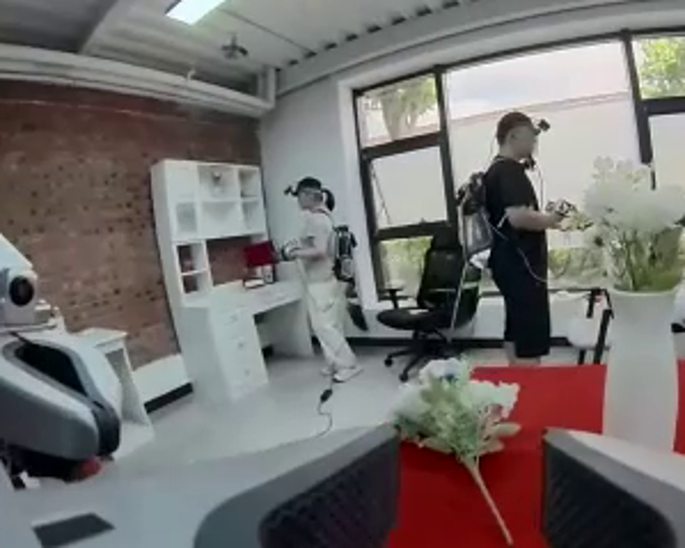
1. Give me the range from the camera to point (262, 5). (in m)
2.364 m
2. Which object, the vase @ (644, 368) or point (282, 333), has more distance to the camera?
point (282, 333)
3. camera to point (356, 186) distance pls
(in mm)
3510 mm
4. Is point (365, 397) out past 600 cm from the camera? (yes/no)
no
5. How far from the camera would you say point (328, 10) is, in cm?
247.5 cm
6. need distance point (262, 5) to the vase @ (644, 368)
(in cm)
314.3 cm
